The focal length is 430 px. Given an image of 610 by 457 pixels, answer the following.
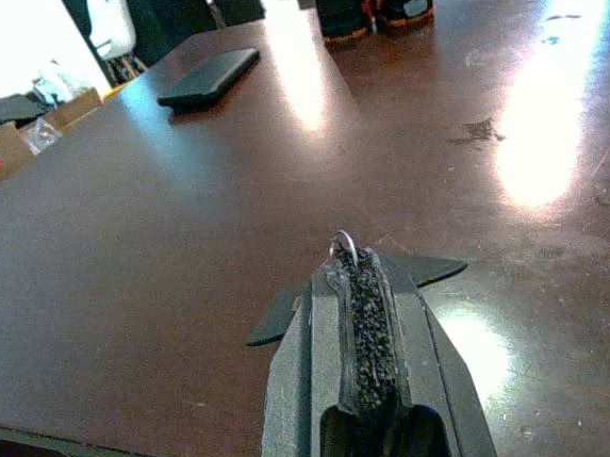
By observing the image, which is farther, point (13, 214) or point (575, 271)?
point (13, 214)

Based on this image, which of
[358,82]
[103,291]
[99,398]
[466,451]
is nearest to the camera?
[466,451]

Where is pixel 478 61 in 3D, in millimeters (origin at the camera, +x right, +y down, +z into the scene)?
(145, -140, 354)

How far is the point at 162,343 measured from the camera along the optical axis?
0.20 metres

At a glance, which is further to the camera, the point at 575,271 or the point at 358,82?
the point at 358,82

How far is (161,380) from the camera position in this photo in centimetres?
18.0

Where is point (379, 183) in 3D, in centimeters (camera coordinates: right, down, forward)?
(4.3, -2.6, 24.8)

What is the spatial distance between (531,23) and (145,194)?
375mm

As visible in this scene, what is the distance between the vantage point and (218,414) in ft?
0.52

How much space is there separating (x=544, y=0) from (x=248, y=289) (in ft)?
1.41

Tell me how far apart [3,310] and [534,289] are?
0.958 ft

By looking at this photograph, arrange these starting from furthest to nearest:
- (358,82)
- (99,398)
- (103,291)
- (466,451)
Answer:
(358,82) → (103,291) → (99,398) → (466,451)

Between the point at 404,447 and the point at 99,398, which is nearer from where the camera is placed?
the point at 404,447

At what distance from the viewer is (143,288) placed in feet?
0.78

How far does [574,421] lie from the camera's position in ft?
0.40

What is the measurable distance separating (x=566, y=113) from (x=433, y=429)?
246 mm

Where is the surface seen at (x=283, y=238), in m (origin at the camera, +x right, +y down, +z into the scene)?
(-0.012, 0.005, 0.234)

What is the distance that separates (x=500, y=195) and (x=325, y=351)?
163 millimetres

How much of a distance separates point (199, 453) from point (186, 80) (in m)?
0.46

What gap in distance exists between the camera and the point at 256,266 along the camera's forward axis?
22.1 centimetres

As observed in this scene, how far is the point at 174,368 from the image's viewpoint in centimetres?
18.2

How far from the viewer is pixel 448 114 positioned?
29.1 cm

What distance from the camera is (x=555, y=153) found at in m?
0.22
